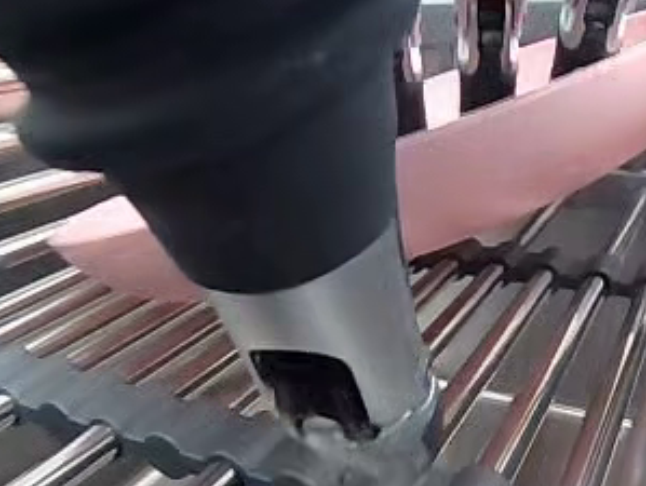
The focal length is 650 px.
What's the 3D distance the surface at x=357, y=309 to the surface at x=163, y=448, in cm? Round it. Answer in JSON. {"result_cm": 6}
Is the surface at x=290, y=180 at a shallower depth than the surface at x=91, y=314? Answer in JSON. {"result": true}
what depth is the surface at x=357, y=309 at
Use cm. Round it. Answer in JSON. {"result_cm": 7}
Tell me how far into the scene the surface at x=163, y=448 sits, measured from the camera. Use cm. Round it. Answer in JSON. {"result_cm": 11}
